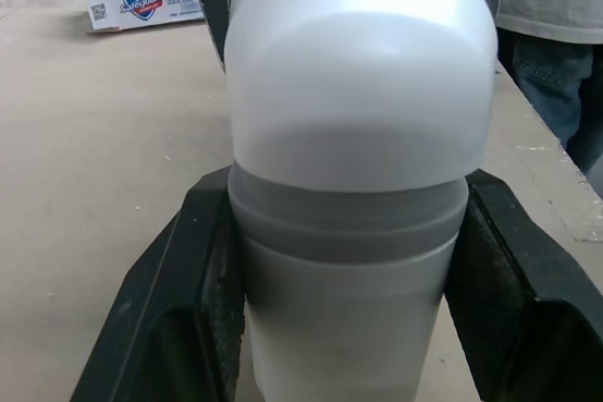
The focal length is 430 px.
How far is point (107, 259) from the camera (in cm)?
15.1
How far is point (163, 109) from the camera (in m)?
0.235
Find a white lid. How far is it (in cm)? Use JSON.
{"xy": [361, 43], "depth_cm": 5.4}
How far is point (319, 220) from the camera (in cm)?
6.3
